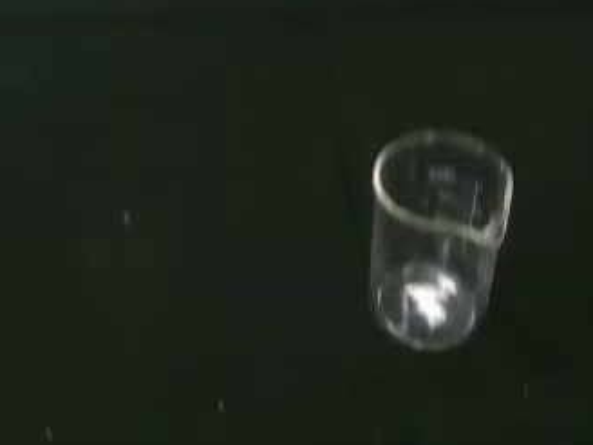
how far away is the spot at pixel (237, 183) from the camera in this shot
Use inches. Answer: 26.0 inches
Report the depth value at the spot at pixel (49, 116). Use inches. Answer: 27.4 inches
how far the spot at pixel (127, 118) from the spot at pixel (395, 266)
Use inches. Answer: 8.9 inches
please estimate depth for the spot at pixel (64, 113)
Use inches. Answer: 27.6 inches
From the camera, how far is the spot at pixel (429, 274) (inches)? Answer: 21.8 inches
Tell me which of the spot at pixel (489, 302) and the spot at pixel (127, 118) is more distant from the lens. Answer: the spot at pixel (127, 118)
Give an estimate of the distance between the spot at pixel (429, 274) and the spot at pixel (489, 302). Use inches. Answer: 2.5 inches
